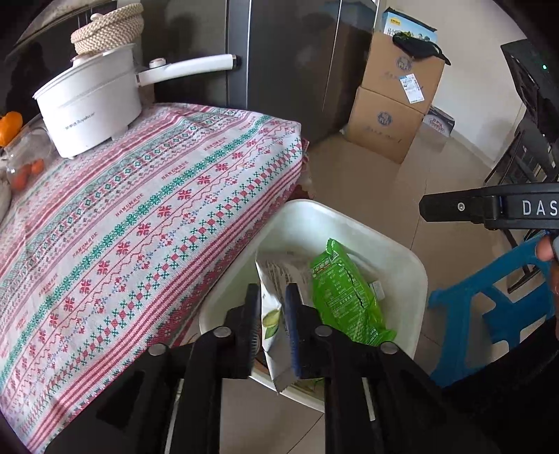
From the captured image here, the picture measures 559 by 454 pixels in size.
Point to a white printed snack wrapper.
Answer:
(275,279)

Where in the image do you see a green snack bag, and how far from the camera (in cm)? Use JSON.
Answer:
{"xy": [345, 293], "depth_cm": 26.9}

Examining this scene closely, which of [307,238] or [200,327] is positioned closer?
[200,327]

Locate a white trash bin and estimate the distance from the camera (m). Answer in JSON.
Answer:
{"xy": [412, 279], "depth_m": 0.239}

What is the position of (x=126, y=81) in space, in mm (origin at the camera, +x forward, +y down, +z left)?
(238, -277, 263)

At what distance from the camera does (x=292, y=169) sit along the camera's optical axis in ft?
0.813

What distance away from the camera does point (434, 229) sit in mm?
671

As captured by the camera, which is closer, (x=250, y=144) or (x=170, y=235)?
(x=170, y=235)

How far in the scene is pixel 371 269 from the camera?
11.75 inches

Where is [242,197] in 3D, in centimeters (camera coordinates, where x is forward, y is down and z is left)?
(20.1, -3.6, 2.9)

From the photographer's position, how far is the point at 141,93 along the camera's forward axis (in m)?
0.454

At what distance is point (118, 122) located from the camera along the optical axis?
27.1cm

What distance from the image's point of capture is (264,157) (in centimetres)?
23.2

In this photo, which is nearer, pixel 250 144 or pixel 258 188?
pixel 258 188

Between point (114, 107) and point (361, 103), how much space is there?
0.976m

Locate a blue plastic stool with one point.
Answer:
[489, 314]

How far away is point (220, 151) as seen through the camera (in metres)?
0.255

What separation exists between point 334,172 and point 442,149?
136.5 centimetres

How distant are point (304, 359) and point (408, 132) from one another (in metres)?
1.082

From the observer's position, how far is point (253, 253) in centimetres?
23.7

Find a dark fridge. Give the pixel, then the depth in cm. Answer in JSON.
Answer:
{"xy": [297, 63], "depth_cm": 44.3}

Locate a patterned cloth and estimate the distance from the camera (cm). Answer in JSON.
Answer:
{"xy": [139, 209], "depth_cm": 19.2}

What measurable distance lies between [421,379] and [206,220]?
0.608 ft
